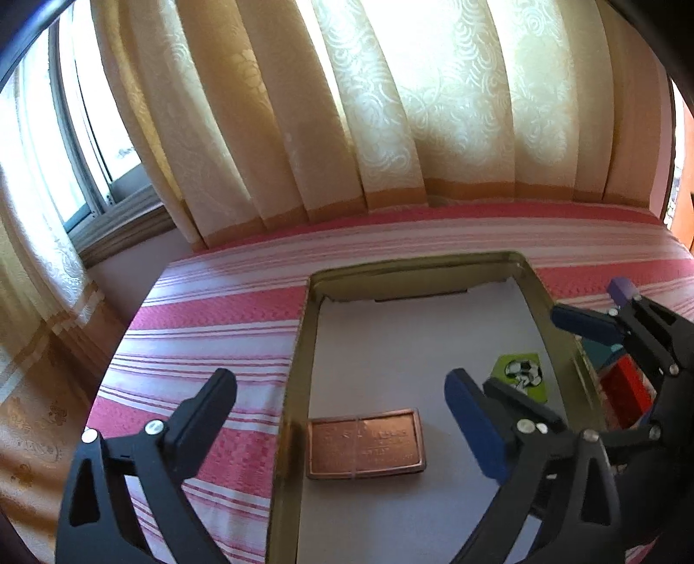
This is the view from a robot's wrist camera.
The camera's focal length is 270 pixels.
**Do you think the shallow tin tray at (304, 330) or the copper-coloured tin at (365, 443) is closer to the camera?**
Weighing the shallow tin tray at (304, 330) against the copper-coloured tin at (365, 443) for camera distance, the nearer is the copper-coloured tin.

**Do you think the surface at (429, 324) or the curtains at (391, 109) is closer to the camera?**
Weighing the surface at (429, 324) against the curtains at (391, 109) for camera distance, the nearer is the surface at (429, 324).

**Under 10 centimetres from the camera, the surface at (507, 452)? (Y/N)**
Y.

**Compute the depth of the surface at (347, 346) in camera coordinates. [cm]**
Along the camera's viewing axis, the surface at (347, 346) is 21.9 centimetres out.

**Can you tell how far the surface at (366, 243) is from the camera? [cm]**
The surface at (366, 243) sits 34.0 centimetres from the camera.

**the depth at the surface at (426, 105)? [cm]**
The surface at (426, 105) has a depth from the camera of 28.7 centimetres.

